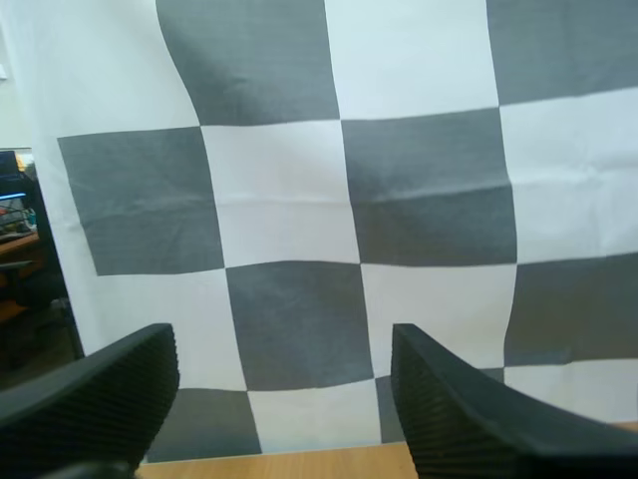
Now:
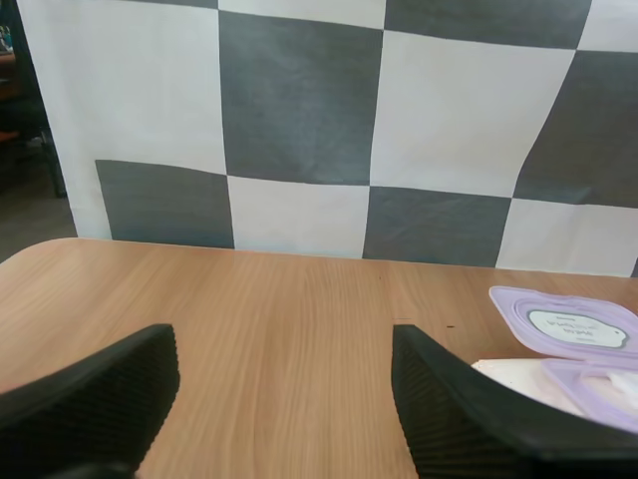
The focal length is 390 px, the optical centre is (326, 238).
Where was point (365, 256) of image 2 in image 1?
[384, 442]
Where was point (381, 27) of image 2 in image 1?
[358, 262]
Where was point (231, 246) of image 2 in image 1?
[259, 452]
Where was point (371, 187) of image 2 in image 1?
[376, 379]
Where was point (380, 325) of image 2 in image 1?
out of view
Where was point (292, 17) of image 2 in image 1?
[285, 264]
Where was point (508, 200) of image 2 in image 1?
[501, 369]
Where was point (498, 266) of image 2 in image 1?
hidden
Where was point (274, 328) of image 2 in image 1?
out of view
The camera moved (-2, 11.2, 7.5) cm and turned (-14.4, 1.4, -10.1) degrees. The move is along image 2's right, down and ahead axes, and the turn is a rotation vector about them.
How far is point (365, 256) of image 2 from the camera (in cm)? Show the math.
Match in image 1: (384, 442)
Lens distortion: small
With the camera's turn undone = (384, 442) rotated by (14.4, -1.4, 10.1) degrees = (344, 335)
Parallax in y = 335 - 256 = 79 px
Pixels from centre = 335 - 238 = 97 px
Depth = (focal length * move down - pixels from centre * move ahead) / parallax = (390 * 11.2 - 97 * 7.5) / 79 = (4368 - 727.5) / 79 = 3640.5 / 79 = 46.1 cm
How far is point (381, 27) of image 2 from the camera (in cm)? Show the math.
Match in image 1: (358, 262)
Lens distortion: small
With the camera's turn undone = (358, 262) rotated by (14.4, -1.4, 10.1) degrees = (353, 168)
Parallax in y = 168 - 27 = 141 px
Pixels from centre = 168 - 238 = -70 px
Depth = (focal length * move down - pixels from centre * move ahead) / parallax = (390 * 11.2 - (-70) * 7.5) / 141 = (4368 - (-525)) / 141 = 4893 / 141 = 34.7 cm
